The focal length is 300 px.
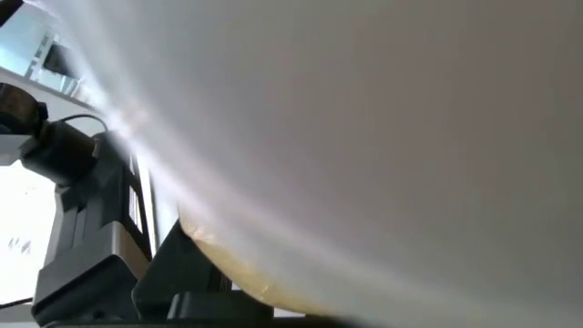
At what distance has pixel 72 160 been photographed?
0.432m

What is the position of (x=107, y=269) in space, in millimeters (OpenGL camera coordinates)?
(-215, -126, -351)

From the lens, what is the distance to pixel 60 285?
353mm

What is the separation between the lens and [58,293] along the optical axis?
0.355 meters

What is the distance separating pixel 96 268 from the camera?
0.349 meters

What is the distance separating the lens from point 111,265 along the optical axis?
13.77 inches

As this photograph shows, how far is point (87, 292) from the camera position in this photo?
357 millimetres

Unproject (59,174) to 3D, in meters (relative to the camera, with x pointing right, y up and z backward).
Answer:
(-0.333, -0.017, -0.429)

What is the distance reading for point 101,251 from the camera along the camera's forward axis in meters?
0.356

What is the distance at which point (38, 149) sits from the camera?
1.337 feet

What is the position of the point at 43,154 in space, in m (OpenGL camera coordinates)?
(-0.341, 0.012, -0.410)

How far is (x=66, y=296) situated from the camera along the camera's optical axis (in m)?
0.355
